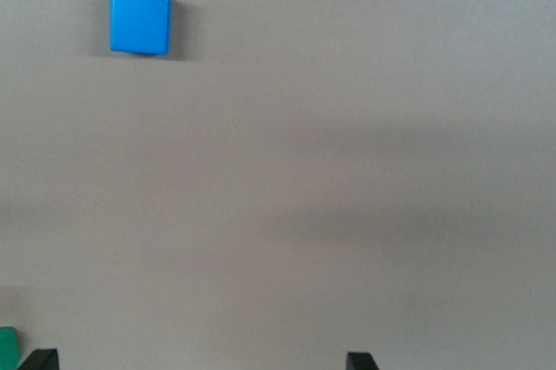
In the approach direction, what's the distance between the fingertips and the blue block located at (138,15)?
About 0.269 m.
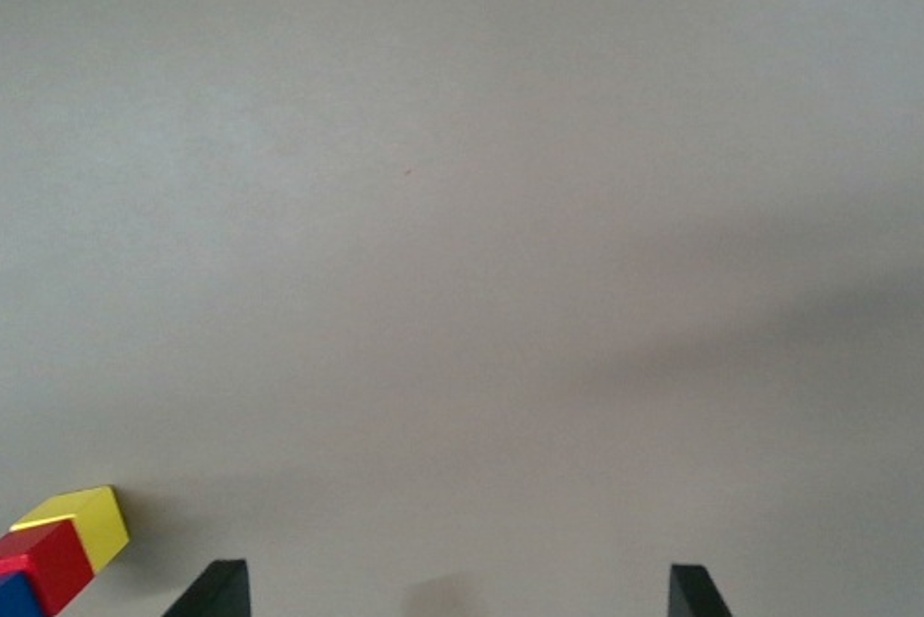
In the approach direction, what's the distance between the fingertips and the red block?
About 0.296 m.
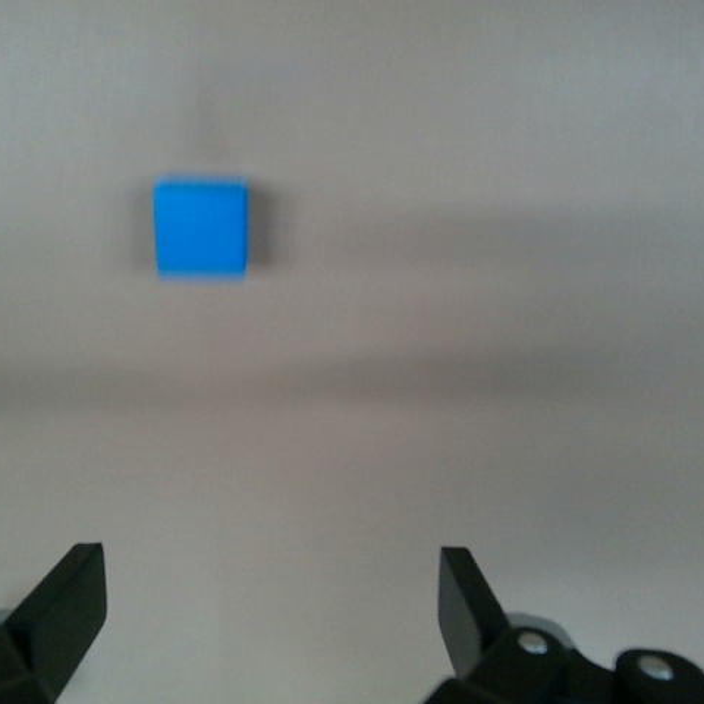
In the approach direction, what's the distance between the fingertips and the blue block?
About 0.153 m.
